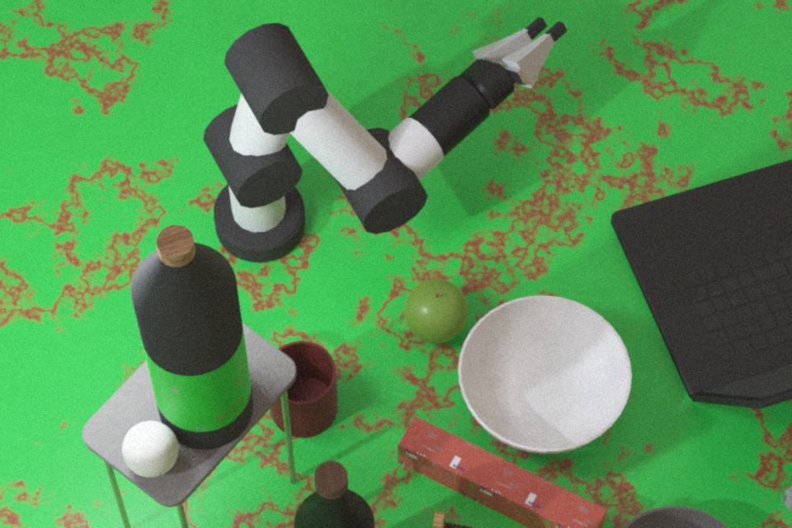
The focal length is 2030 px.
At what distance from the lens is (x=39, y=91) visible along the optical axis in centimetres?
237.1

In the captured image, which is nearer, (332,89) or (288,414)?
(288,414)

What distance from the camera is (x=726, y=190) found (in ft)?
7.524

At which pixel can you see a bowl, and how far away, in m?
[544, 374], 2.190 m

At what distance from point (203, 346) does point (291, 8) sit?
0.826 meters

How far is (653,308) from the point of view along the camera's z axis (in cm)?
222.0

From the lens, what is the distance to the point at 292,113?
2.044 m

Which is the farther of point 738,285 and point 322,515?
point 738,285

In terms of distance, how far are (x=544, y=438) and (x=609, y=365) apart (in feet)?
0.347

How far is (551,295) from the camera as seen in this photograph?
224.1cm

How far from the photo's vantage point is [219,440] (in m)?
1.859

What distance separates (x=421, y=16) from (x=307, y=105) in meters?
0.419

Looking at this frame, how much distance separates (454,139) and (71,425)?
510mm

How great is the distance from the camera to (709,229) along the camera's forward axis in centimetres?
226.8

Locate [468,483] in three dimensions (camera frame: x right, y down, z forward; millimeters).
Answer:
(74, 226, 2093)

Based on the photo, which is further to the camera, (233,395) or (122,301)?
(122,301)

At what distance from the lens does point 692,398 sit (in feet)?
7.110

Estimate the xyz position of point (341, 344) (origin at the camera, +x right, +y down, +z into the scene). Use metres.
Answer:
(-0.060, 0.087, 2.212)

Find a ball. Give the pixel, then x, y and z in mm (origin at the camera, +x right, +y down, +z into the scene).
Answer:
(150, 449), at (-219, 166, 1819)
